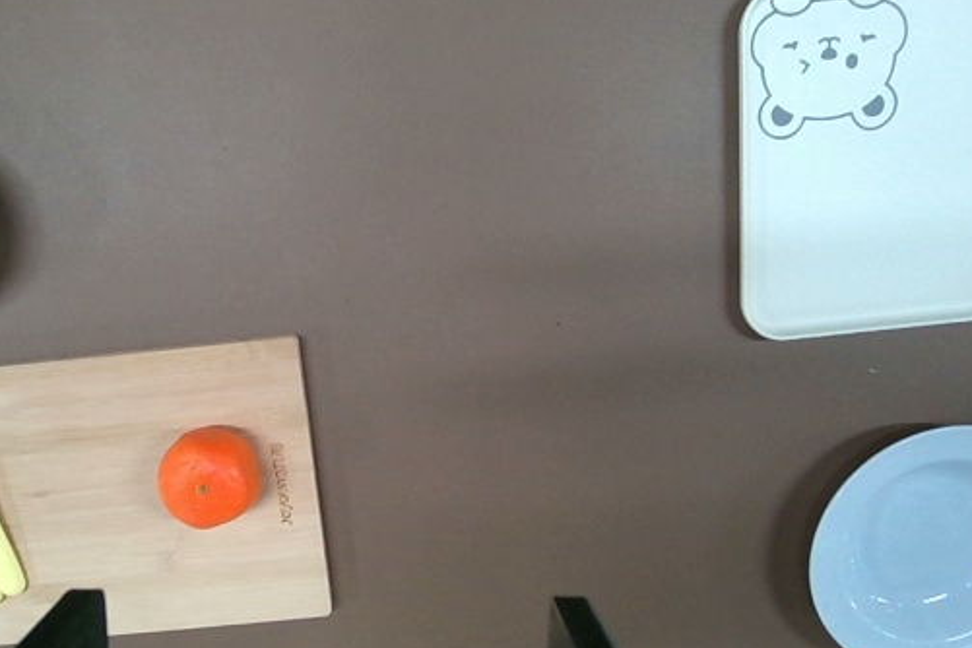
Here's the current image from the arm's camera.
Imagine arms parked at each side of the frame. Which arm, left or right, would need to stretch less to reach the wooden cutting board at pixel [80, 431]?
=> Left.
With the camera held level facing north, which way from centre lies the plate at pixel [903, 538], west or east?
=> East.
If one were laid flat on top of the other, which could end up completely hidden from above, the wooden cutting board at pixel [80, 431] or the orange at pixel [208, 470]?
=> The orange.
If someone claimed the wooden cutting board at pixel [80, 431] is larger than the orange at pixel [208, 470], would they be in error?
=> No.
